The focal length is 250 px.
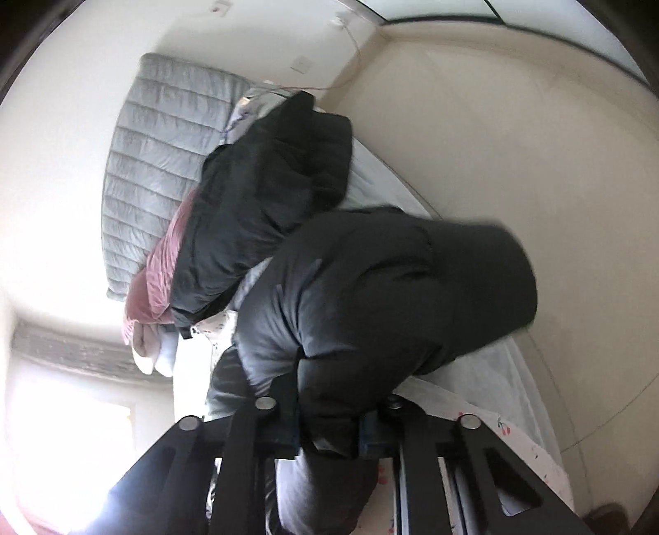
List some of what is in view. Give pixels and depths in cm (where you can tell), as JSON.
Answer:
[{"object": "cherry-print sheet", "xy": [531, 457]}, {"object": "black puffer coat", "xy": [391, 288], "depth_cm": 8.3}]

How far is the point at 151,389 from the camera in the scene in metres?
1.841

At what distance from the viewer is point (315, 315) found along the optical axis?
87mm

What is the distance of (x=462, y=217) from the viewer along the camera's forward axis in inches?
20.95

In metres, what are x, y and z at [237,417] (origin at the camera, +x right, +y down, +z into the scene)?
(-0.029, 0.041, 0.068)

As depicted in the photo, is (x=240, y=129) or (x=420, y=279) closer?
(x=420, y=279)

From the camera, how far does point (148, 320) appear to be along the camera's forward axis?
1110 millimetres

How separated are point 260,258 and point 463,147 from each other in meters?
0.633

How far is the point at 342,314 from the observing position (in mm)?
81

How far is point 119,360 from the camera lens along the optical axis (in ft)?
5.708

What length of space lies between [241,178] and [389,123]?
2.603 feet

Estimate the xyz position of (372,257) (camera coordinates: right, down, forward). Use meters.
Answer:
(0.014, -0.010, 0.086)

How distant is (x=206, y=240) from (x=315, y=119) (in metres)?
0.210

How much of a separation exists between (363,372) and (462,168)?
66.0 cm

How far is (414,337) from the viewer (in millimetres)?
76

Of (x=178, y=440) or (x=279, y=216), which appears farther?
(x=279, y=216)

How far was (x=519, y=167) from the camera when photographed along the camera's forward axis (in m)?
0.413

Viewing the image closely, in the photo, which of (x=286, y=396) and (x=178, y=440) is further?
(x=286, y=396)
